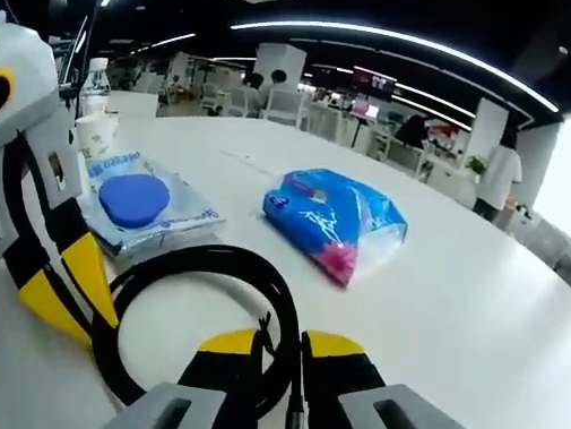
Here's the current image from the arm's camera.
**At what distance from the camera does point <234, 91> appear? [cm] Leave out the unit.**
344.3

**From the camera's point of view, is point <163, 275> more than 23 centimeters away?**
No.

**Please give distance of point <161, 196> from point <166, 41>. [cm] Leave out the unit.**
589.1

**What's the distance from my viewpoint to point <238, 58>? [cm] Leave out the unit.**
427.1

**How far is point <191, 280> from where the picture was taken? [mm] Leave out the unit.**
170

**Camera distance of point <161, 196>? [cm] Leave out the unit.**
23.0

